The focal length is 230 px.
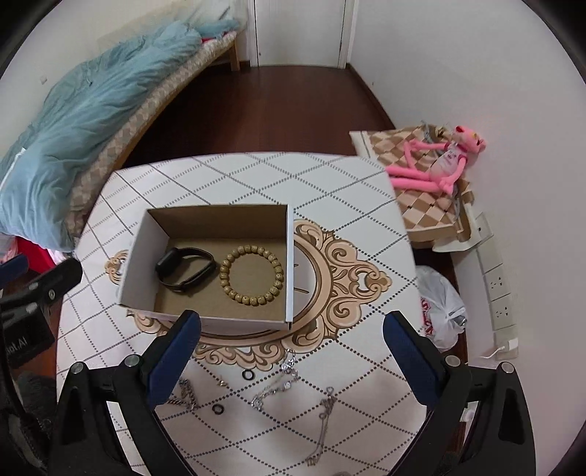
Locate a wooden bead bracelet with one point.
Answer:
[252, 275]

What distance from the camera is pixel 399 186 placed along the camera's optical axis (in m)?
0.629

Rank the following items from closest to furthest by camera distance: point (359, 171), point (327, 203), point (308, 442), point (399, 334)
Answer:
1. point (399, 334)
2. point (308, 442)
3. point (327, 203)
4. point (359, 171)

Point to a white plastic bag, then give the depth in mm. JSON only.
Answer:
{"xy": [440, 308], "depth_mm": 515}

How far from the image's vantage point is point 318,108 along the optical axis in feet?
4.079

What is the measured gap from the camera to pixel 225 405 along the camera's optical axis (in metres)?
0.199

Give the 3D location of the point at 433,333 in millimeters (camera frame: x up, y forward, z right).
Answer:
(-223, 482, 377)

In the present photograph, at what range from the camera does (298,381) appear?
0.706 ft

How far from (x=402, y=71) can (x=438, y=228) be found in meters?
0.932

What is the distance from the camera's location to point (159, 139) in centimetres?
110.0

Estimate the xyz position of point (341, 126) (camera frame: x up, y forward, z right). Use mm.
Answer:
(710, 1151, 288)

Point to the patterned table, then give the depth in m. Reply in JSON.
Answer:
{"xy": [256, 176], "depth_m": 0.343}

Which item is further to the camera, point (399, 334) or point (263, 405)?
point (263, 405)

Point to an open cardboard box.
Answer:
(286, 256)

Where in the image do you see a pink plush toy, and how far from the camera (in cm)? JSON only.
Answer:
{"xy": [440, 161], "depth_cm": 57.3}

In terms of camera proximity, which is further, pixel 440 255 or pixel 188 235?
pixel 440 255

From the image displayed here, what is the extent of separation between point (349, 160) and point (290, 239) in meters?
0.236

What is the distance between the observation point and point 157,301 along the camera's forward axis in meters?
0.248

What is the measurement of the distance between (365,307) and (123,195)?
446 millimetres

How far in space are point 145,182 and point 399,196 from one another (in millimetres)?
667

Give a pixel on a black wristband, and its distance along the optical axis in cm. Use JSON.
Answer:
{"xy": [185, 270], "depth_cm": 26.8}

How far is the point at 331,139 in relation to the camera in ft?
3.567

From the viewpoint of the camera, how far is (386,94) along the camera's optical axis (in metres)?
1.063
